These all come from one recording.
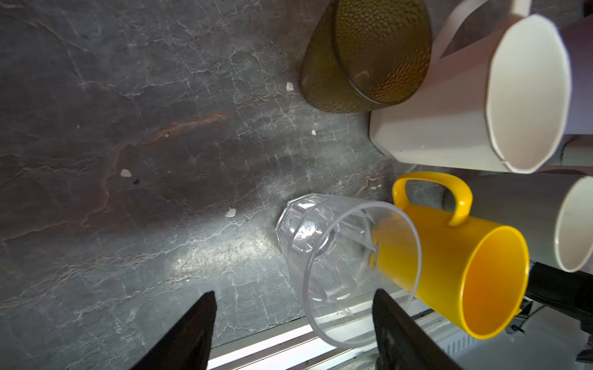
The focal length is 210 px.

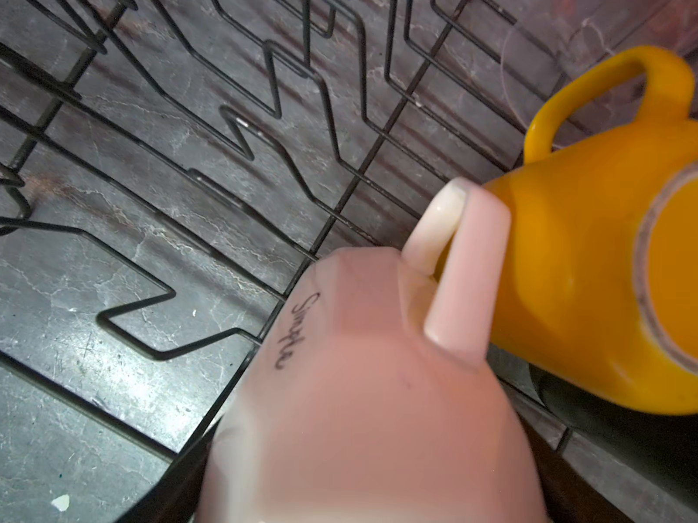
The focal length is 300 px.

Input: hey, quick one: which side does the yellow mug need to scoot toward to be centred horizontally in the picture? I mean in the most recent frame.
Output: left
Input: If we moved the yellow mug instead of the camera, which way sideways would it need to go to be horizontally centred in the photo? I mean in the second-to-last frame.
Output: left
